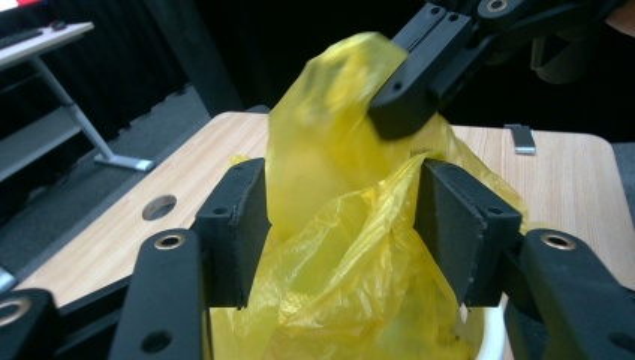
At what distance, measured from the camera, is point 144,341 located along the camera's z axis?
48mm

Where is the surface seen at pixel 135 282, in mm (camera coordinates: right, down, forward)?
(-34, 19, 60)

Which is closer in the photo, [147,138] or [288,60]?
[288,60]

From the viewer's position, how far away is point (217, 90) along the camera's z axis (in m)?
1.53

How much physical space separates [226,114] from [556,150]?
0.53 meters

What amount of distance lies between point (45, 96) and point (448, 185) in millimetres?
2269

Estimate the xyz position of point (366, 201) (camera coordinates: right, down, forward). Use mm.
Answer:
(19, 8, 123)

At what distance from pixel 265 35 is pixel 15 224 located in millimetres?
1594

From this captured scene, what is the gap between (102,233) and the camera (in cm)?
43.0

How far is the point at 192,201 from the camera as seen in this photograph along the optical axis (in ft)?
1.45

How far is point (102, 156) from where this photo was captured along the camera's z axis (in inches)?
75.13

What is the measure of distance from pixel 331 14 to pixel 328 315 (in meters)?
1.15

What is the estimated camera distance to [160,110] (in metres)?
2.37

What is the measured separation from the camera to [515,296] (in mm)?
71

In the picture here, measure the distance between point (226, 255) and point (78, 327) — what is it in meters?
0.03

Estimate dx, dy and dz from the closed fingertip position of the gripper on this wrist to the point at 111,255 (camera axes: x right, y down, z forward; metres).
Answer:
(-0.260, 0.087, 0.281)

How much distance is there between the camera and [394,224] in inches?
3.98

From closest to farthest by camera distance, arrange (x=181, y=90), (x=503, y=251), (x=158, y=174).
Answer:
1. (x=503, y=251)
2. (x=158, y=174)
3. (x=181, y=90)

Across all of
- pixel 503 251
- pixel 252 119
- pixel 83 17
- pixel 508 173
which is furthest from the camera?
pixel 83 17

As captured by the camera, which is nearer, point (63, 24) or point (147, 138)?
point (63, 24)

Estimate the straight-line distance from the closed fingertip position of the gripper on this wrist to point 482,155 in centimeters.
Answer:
34.6

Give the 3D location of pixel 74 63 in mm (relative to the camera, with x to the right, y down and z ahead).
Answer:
(-1390, -664, 1846)

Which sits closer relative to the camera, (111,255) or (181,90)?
(111,255)

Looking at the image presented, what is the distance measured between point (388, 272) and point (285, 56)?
131.9 centimetres

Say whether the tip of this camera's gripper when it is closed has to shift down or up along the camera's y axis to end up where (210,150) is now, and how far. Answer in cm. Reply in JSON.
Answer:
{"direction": "up", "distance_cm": 5.4}

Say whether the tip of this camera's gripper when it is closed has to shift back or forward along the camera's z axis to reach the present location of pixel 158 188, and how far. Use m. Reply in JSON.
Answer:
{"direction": "forward", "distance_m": 0.372}

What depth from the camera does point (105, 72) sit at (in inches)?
79.36
